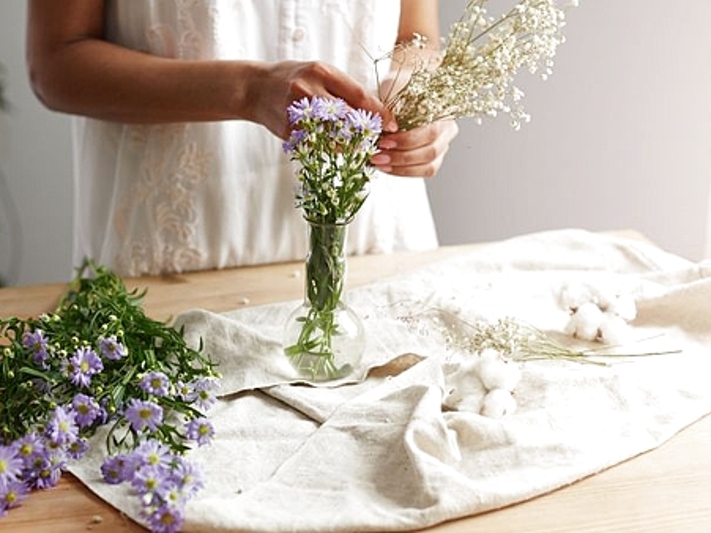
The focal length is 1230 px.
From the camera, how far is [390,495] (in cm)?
102

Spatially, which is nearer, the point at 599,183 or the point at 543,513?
the point at 543,513

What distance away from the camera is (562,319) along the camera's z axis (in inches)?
54.1

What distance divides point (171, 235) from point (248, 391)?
41 cm

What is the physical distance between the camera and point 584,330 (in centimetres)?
132

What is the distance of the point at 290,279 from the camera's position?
1534mm

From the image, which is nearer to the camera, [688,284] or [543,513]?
[543,513]

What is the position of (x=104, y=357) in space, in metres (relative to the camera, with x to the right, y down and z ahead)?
(-0.23, 0.08, 1.11)

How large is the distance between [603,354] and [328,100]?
1.28ft

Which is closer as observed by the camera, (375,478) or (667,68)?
(375,478)

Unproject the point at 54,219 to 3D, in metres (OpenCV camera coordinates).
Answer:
(-0.68, -0.11, 2.76)

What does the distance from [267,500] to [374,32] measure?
79 centimetres

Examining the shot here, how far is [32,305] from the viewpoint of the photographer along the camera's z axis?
4.72 ft

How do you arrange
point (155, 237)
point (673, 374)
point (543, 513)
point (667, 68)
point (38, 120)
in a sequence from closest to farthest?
point (543, 513) < point (673, 374) < point (155, 237) < point (667, 68) < point (38, 120)

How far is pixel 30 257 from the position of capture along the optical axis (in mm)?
2791

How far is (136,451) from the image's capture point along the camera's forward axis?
0.99 metres

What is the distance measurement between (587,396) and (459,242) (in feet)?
3.92

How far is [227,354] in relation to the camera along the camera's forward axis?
4.11 ft

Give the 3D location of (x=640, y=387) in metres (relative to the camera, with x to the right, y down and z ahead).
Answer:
(0.28, 0.12, 1.21)

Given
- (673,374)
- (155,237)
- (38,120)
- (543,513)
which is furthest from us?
(38,120)

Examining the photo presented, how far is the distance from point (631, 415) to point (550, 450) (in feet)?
0.40

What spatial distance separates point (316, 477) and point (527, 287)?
46 centimetres

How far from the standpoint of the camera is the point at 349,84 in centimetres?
126
